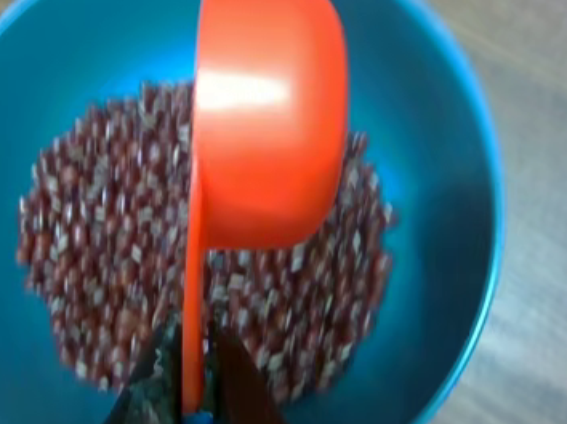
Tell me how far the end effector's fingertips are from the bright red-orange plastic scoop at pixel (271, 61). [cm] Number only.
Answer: 5.4
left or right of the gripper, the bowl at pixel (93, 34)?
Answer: left
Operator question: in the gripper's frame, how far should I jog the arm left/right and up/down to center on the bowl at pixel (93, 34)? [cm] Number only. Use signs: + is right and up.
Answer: (-4.4, 3.3)
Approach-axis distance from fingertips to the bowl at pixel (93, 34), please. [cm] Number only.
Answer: 12.4
